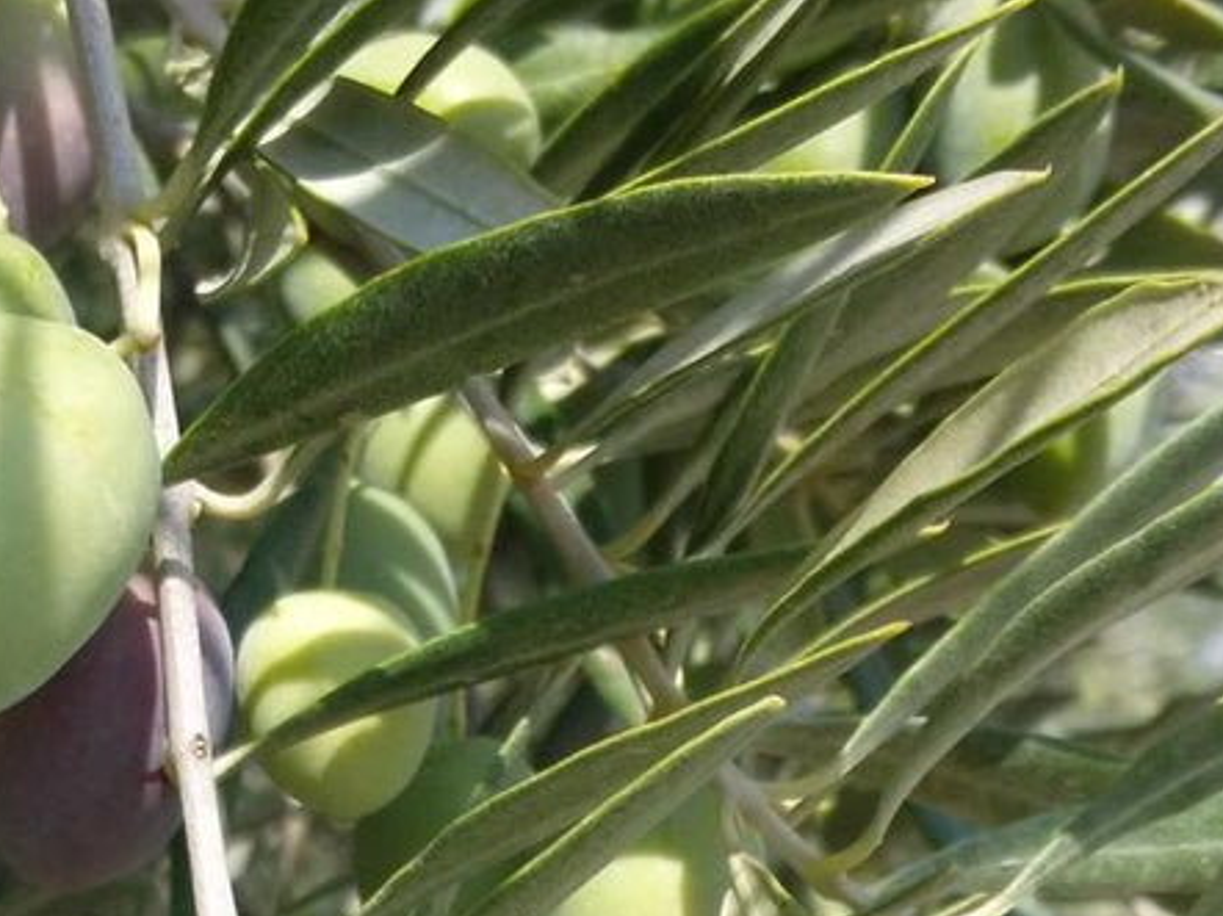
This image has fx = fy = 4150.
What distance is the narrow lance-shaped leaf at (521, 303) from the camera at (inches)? Approx. 11.1 inches
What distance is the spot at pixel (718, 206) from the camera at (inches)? Approx. 10.6 inches
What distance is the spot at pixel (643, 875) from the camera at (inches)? Approx. 12.3 inches
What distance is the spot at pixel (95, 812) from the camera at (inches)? Approx. 12.9 inches
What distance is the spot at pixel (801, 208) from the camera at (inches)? Approx. 10.5 inches
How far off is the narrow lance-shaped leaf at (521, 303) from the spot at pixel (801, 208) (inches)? Approx. 0.9 inches
